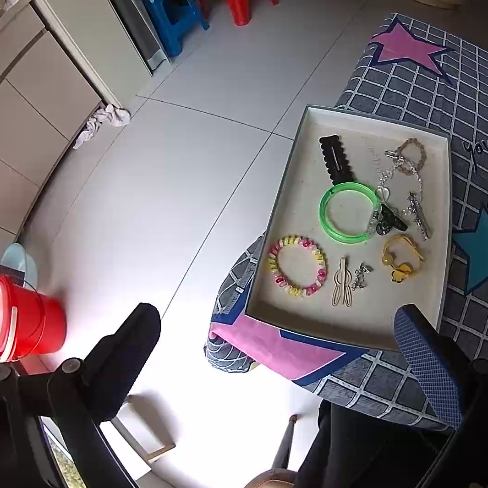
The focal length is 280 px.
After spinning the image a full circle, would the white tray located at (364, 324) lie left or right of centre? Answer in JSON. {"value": "right"}
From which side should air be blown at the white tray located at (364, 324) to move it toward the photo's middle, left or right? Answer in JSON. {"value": "right"}
